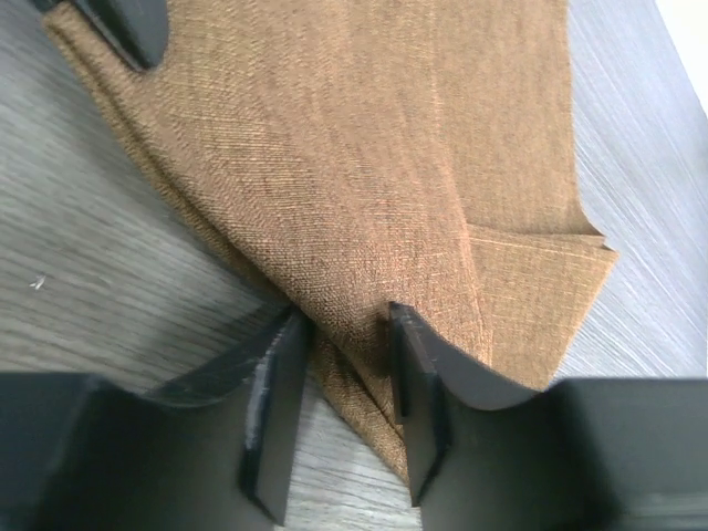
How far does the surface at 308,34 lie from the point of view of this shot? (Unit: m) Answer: 0.149 m
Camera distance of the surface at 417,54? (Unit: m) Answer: 0.201 m
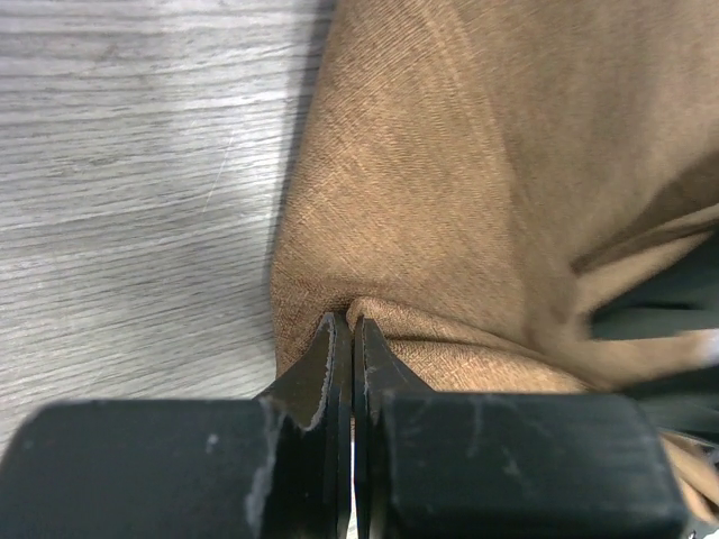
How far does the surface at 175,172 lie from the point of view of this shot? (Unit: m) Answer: 0.128 m
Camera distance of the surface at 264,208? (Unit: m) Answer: 0.142 m
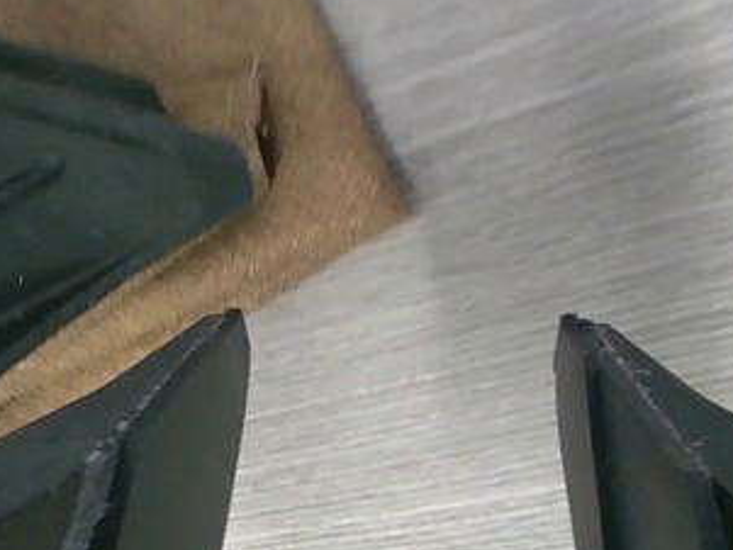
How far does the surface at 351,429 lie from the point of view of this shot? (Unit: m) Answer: 0.238 m
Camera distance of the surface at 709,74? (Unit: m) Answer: 0.191 m
